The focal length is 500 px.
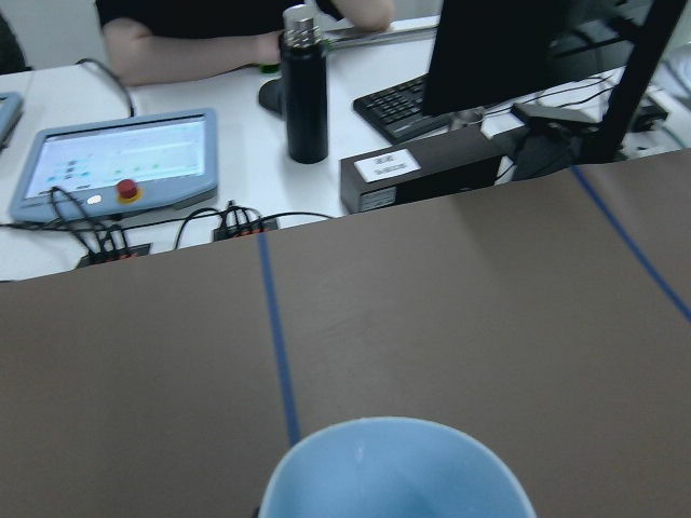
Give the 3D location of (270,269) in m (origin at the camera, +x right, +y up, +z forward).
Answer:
(-0.081, -0.013, 0.534)

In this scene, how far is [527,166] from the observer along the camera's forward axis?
0.741 m

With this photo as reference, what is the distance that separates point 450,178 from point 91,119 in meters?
0.644

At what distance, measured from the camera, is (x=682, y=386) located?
0.442 m

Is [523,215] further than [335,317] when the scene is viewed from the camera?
Yes

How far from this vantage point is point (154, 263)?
0.539m

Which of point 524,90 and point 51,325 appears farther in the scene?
point 524,90

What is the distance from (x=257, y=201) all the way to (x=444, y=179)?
27.9 centimetres

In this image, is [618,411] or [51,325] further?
[51,325]

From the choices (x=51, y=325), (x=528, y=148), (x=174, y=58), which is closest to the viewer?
(x=51, y=325)

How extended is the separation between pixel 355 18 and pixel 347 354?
0.845m

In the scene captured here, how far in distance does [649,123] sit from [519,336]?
1.939 ft

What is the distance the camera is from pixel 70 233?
0.709 meters

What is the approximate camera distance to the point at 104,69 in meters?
1.006

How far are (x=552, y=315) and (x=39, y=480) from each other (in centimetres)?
47.3

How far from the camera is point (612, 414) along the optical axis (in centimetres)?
42.6

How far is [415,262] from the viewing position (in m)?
0.540

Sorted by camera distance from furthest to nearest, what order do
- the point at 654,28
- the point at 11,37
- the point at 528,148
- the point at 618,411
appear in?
the point at 11,37, the point at 528,148, the point at 654,28, the point at 618,411

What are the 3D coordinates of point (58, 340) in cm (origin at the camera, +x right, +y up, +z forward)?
(-27.5, -8.0, 47.7)

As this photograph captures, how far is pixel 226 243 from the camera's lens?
0.559m

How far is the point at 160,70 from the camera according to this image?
952mm

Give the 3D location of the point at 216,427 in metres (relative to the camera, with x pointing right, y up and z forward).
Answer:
(-0.109, -0.144, 0.420)

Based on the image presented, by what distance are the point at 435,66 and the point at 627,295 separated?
34.0 cm
